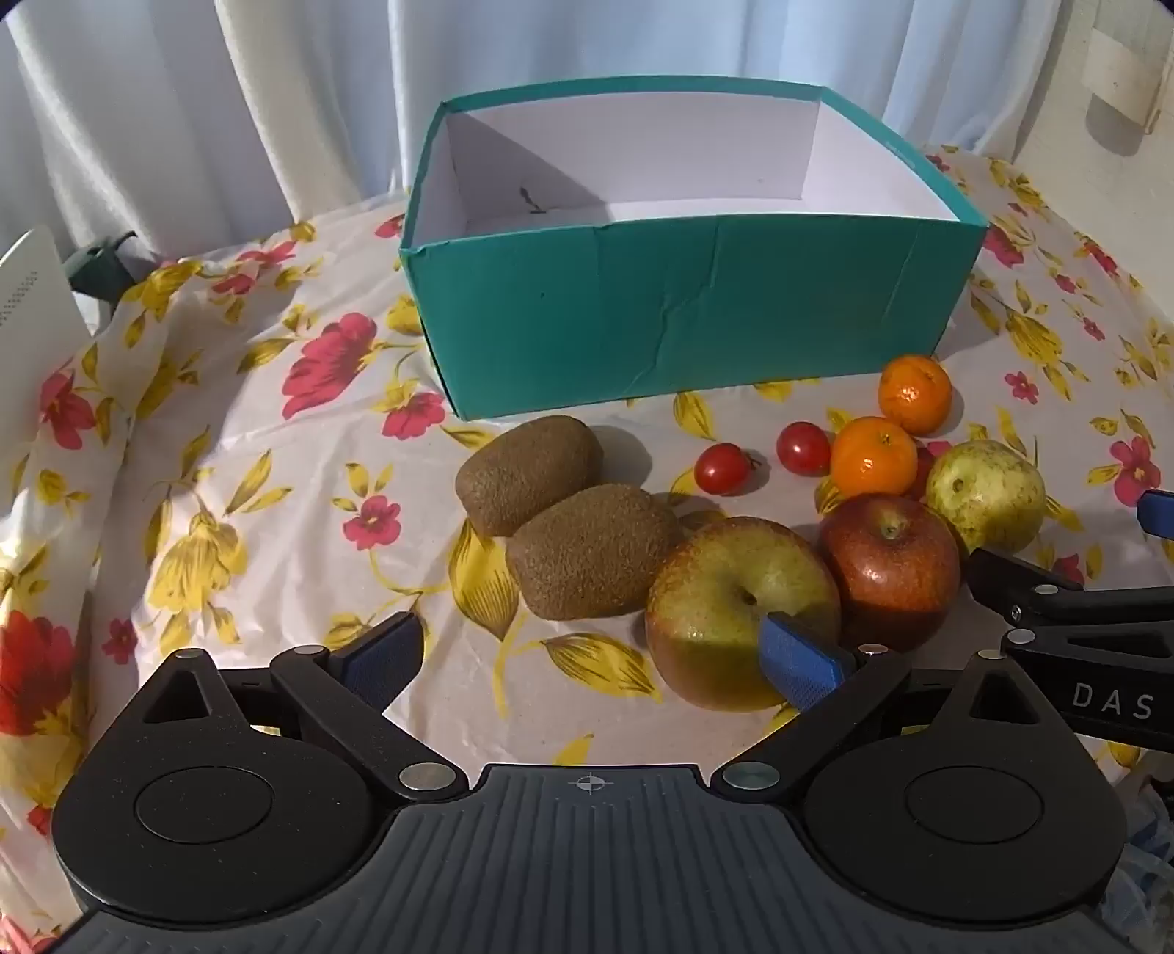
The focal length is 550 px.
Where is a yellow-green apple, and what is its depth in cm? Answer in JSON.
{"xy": [742, 610], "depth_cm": 17.0}
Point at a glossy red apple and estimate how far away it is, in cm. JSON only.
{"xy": [890, 562], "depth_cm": 17.9}
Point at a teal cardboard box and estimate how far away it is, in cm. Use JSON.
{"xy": [661, 316], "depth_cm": 23.5}
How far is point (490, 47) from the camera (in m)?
0.328
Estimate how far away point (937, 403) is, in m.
0.245
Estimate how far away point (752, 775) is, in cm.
6.0
